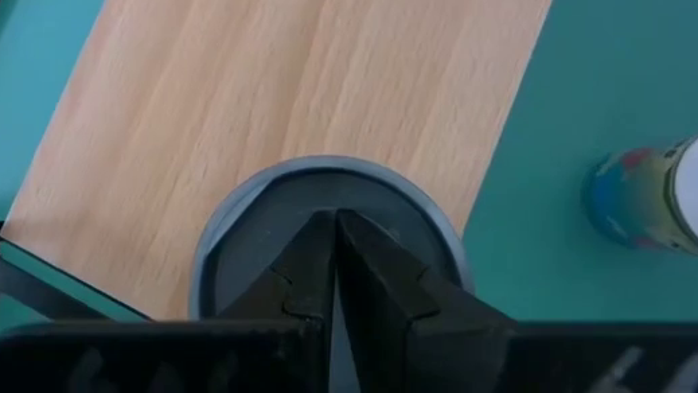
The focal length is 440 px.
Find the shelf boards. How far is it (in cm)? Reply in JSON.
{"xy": [305, 57], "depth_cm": 18.6}
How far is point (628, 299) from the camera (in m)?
0.280
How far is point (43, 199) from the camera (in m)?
0.201
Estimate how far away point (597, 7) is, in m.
0.303
